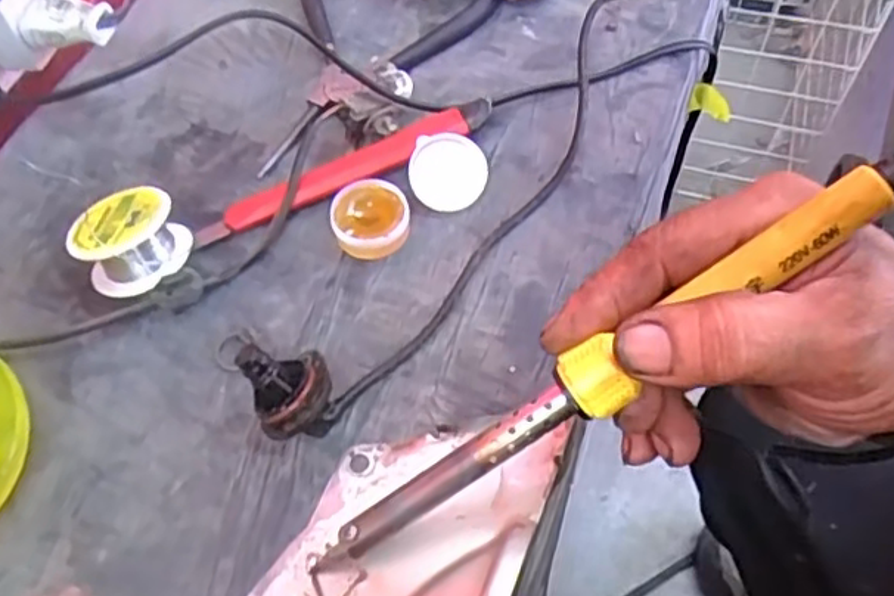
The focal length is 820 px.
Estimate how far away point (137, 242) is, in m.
0.33
